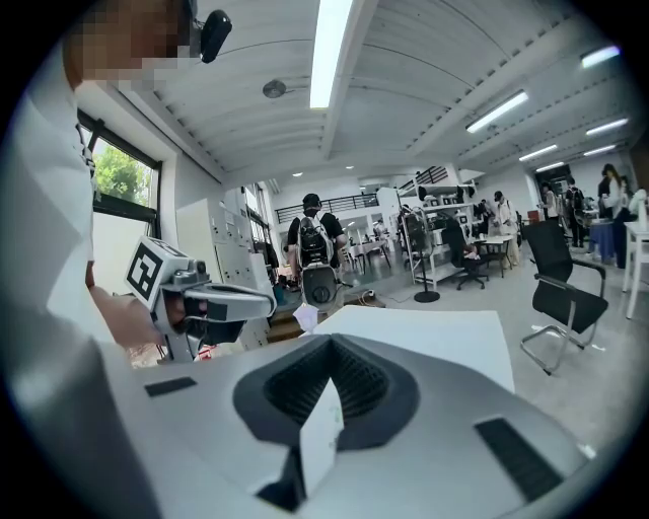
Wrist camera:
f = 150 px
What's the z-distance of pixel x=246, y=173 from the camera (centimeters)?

238.7

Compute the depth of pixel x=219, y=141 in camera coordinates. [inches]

62.1

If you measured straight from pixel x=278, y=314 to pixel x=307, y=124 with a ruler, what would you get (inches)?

118.6

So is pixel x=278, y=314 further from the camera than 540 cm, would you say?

no

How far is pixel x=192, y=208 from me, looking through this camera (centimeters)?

120.1

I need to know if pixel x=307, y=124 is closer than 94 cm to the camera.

no

